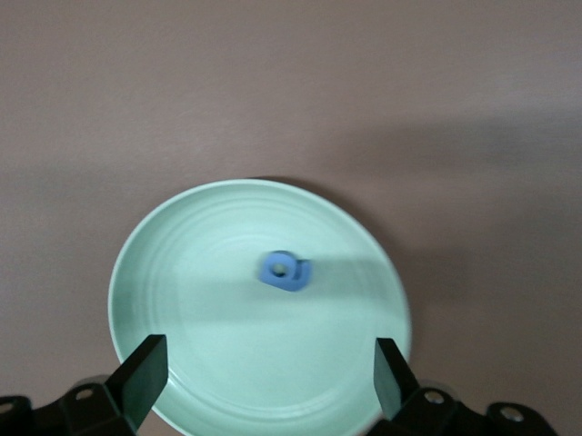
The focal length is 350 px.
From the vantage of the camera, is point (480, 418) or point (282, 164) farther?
point (282, 164)

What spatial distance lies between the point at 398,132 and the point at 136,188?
0.18 meters

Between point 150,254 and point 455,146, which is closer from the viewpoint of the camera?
point 455,146

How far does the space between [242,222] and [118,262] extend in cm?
8.5

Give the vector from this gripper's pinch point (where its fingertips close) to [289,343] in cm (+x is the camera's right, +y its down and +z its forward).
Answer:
(0.7, 2.5, 8.7)

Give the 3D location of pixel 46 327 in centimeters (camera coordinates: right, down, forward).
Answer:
(-19.8, 8.5, 27.9)

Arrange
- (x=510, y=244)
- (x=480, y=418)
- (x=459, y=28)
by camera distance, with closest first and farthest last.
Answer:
(x=480, y=418), (x=459, y=28), (x=510, y=244)

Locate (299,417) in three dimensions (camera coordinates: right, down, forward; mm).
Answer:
(4, 142, 255)

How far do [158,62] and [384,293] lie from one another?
0.684ft

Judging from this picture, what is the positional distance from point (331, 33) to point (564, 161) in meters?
0.16

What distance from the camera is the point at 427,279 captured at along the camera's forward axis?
0.24 metres

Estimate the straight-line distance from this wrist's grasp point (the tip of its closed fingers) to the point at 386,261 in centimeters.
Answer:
8.8

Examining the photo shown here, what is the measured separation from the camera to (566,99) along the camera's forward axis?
0.20 metres

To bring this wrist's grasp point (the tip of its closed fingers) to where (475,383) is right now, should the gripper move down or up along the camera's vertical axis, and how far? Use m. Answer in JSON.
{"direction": "down", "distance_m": 0.053}

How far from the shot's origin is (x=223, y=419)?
0.26 meters

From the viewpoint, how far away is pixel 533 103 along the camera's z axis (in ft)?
0.68

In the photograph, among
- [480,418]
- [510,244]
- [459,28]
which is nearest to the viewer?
[480,418]

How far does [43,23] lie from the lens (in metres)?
0.23

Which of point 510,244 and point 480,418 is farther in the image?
point 510,244

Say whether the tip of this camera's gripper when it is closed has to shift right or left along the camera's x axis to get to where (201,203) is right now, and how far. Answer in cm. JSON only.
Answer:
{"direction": "left", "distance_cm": 4.9}

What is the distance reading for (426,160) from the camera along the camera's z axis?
0.725 ft

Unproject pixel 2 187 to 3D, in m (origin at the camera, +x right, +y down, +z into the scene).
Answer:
(-0.216, -0.025, 0.259)

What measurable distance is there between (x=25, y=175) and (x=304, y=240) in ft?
0.68

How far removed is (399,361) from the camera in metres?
0.13

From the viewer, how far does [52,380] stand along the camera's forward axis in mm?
290

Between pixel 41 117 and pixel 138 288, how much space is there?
13.8 centimetres

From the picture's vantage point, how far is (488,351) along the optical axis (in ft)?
0.79
